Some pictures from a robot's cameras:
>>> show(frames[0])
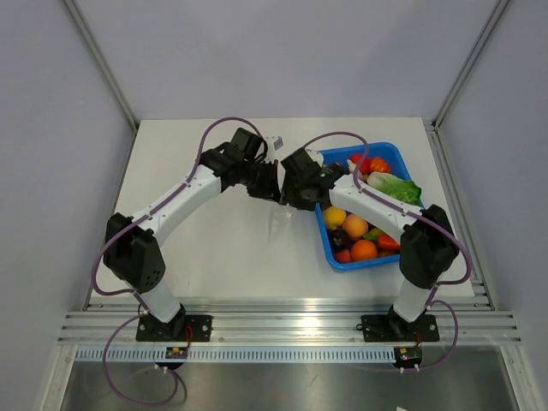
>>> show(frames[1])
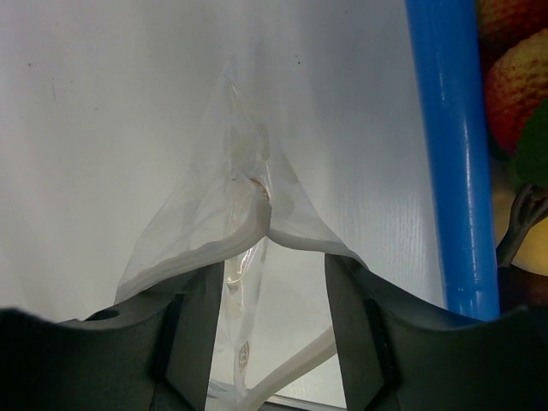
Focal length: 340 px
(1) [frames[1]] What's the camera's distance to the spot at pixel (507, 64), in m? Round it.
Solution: Looks like 0.09 m.
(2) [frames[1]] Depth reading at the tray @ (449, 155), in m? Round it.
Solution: It's about 0.11 m away.
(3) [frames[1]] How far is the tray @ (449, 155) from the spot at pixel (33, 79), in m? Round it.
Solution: I get 0.36 m.
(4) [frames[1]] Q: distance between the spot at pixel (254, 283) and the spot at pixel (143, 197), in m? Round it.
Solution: My estimate is 0.13 m.
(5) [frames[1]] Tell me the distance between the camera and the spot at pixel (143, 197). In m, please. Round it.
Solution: 0.31 m or so.
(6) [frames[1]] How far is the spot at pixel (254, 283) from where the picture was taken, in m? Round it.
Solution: About 0.30 m.
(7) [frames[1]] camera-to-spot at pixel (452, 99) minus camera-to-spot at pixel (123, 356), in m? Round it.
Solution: Just about 0.05 m.
